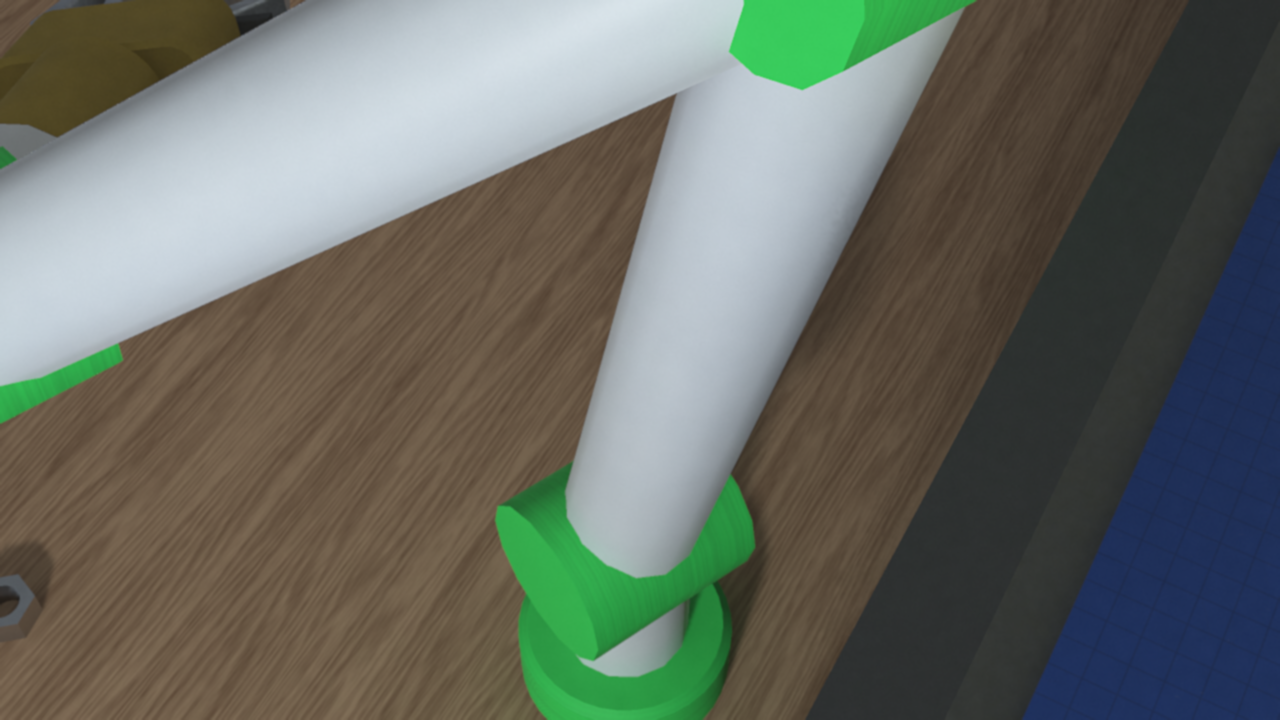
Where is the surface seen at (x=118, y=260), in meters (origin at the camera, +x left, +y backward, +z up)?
(0.126, -0.406, 0.024)

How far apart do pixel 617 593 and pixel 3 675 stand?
0.302 m

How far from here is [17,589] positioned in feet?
2.479

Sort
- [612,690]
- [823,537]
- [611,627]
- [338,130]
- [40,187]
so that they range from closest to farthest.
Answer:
[338,130]
[40,187]
[611,627]
[612,690]
[823,537]

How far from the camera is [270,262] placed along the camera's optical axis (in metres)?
0.404

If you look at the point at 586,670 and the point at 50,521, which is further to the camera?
the point at 50,521

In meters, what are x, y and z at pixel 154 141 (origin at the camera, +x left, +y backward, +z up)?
(0.113, -0.392, 0.051)

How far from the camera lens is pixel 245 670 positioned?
0.747 meters

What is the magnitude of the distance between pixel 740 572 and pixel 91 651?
11.60 inches

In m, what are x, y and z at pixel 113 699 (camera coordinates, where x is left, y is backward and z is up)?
(0.231, -0.738, -0.149)

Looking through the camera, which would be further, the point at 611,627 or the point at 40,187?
the point at 611,627

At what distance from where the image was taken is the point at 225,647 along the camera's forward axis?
753mm

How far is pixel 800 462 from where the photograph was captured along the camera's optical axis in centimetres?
81.5

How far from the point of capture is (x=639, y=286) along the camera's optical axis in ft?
1.532

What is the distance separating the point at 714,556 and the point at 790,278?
242 millimetres

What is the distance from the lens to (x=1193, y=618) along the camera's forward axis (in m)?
1.531

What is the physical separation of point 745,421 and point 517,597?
0.281 metres

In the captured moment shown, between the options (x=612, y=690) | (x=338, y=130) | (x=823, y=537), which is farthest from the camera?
(x=823, y=537)

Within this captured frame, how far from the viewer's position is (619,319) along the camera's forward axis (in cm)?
50.0

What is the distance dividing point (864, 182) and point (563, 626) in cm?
31.4

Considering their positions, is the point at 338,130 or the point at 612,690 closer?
the point at 338,130

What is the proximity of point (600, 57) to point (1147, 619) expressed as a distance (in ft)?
4.310

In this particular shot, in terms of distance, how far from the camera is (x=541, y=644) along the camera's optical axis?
716mm
